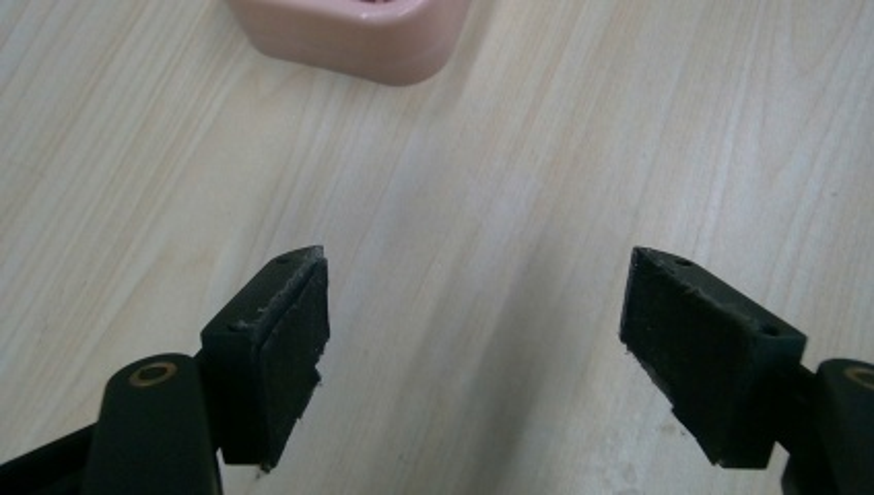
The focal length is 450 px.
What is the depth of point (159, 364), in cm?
6.7
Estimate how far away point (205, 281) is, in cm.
15.9
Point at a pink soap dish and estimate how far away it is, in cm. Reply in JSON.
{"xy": [384, 42], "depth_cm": 14.5}
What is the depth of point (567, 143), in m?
0.156
